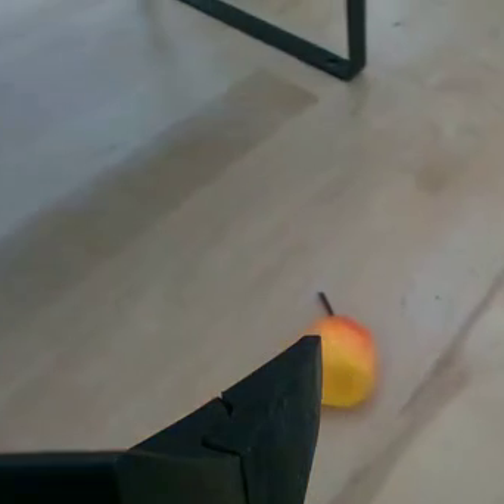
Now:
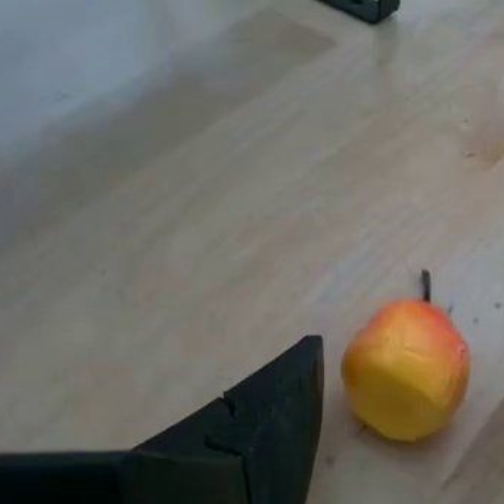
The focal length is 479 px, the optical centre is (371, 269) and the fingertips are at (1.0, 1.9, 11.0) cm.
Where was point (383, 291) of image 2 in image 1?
[358, 290]
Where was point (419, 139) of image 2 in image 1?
[381, 175]
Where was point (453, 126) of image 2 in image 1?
[406, 164]
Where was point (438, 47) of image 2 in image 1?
[397, 98]
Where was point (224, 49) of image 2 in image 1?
[228, 106]
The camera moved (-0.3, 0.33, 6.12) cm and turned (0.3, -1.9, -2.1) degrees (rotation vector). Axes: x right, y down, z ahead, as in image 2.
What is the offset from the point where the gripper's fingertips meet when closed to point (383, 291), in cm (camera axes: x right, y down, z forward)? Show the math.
Match in image 1: (358, 290)
Lens distortion: small, but the shift is too small to rely on once the turn is undone
Estimated depth ≈ 13.6 cm
Right of the camera = (x − centre x) × depth ÷ focal length = (383 − 371) × 13.6 ÷ 479 = 0.3 cm
Down from the camera = (y − centre y) × depth ÷ focal length = (291 − 269) × 13.6 ÷ 479 = 0.6 cm
Offset = (right, down, depth) − fingertips = (0.3, 0.6, 13.6) − (1.0, 1.9, 11.0) = (-0.7, -1.3, 2.6) cm
Is that point where the fingertips would close? no
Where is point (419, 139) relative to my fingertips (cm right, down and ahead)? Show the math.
Match in image 1: (381, 175)
Lens distortion: small
With the camera's turn undone = (381, 175) rotated by (-0.3, 1.9, 2.1) degrees = (400, 178)
Parallax in y = 178 − 139 = 39 px
Pixels from centre = 178 − 269 = -91 px
Depth = (focal length × move down − pixels from centre × move ahead) ÷ parallax = (479 × 0.33 − (-91) × 6.12) ÷ 39 = (158.07 − (-556.92)) ÷ 39 = 714.99 ÷ 39 = 18.3 cm
Right of the camera = (x − centre x) × depth ÷ focal length = (419 − 371) × 18.3 ÷ 479 = 1.8 cm
Down from the camera = (y − centre y) × depth ÷ focal length = (139 − 269) × 18.3 ÷ 479 = -5.0 cm
Offset = (right, down, depth) − fingertips = (1.8, -5.0, 18.3) − (1.0, 1.9, 11.0) = (0.8, -6.9, 7.3) cm
Is that point where the fingertips would close? no
